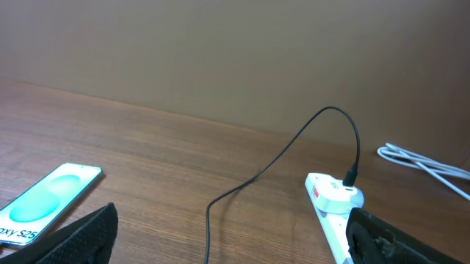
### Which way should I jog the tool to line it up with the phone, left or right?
Left

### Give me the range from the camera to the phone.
28.5 cm

